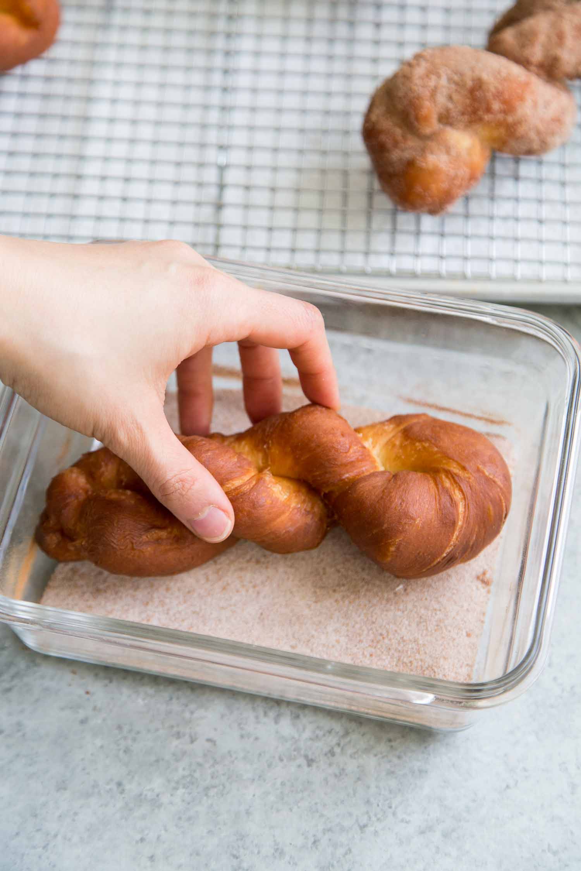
Operator: How much distance lies between the twisted doughnut at pixel (298, 496) and the point at (52, 185), point to point?
[1] 202 mm
[2] 433 mm
Robot: 1
Operator: What distance is there between the point at (534, 250) and the point at (4, 99)?
[1] 802 mm
[2] 144 mm
[3] 453 mm
[4] 255 mm
Robot: 4
Operator: How far back from the lens is the twisted doughnut at pixel (298, 496)?
[1] 448 mm
[2] 858 mm
Robot: 1
Operator: Is the point at (534, 250) nearer than 290 mm to the camera or not?
[1] No
[2] Yes
Robot: 1
